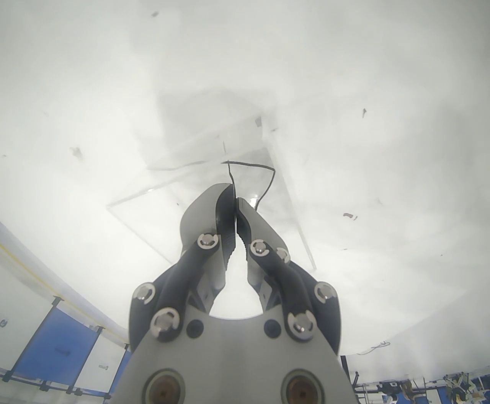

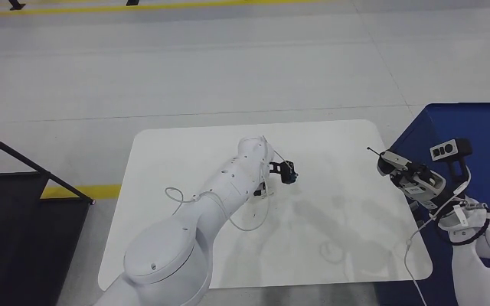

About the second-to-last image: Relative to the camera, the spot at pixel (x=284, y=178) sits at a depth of 13 cm.
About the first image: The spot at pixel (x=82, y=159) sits 13 cm from the camera.
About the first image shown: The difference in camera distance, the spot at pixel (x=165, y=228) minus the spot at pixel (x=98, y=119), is 6 cm.
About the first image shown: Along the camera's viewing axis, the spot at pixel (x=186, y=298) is 7 cm out.
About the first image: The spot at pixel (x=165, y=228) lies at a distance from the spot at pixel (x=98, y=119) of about 10 cm.
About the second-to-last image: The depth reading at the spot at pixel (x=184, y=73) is 9 cm.
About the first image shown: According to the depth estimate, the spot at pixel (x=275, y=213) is 15 cm from the camera.
